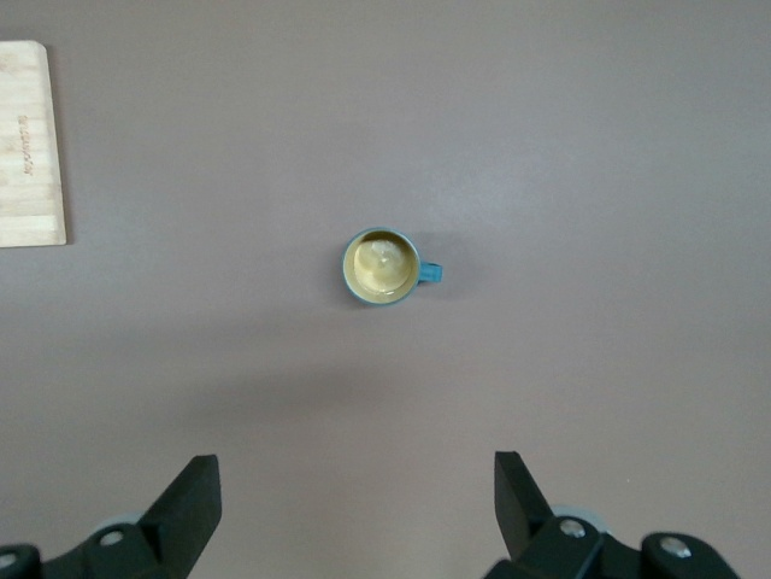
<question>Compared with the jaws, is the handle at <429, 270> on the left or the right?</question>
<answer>right</answer>
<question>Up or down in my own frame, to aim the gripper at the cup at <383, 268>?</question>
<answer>up</answer>
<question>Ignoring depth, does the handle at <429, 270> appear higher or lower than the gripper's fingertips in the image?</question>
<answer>higher</answer>
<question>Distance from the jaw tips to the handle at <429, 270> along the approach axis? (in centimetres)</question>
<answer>around 39.4 cm</answer>
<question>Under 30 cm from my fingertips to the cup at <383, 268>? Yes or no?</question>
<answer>no</answer>
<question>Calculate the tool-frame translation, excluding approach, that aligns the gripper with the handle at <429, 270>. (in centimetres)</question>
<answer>right by 6.3 cm, up by 3.9 cm</answer>
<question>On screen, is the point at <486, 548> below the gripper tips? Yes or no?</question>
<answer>yes</answer>
